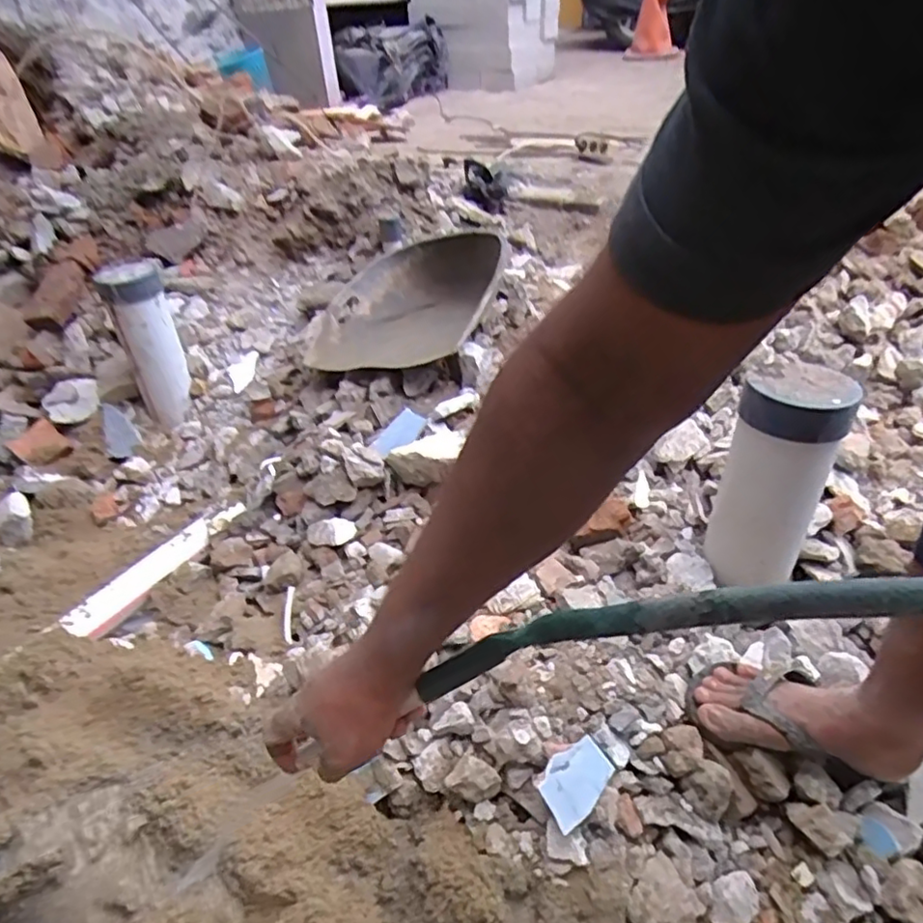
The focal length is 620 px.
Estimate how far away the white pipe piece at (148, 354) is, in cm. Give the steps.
Edges: (124, 262), (171, 429)
True size ~ 38.9 cm
Size in the image = sqrt((171 - 124)**2 + (429 - 262)**2) = 173 px
Depth = focal length * true size / size in the image = 620 * 38.9 / 173 = 139.4 cm
